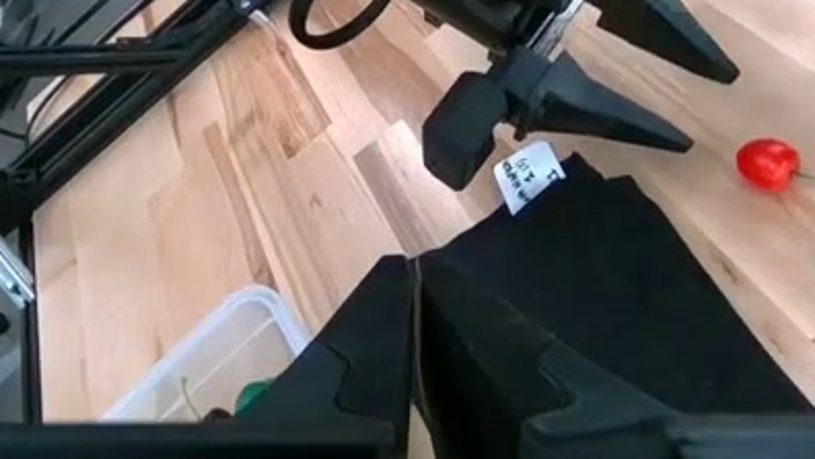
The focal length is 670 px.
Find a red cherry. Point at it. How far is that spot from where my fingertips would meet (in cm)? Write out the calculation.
Where the fingertips would meet: at (420, 283), depth ≈ 10.9 cm
Red cherry: at (764, 157), depth ≈ 30.0 cm
Ahead = object depth − fingertip depth = 30.0 − 10.9 = 19.1 cm
Right of the fingertips ≈ 17.5 cm
Down from the fingertips ≈ -2.4 cm
Straight-line distance = √(ahead² + right² + down²) = √(19.1² + 17.5² + (-2.4)²) = 26.0 cm
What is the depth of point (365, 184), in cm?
44.8
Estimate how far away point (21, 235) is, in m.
0.663
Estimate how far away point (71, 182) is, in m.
0.661
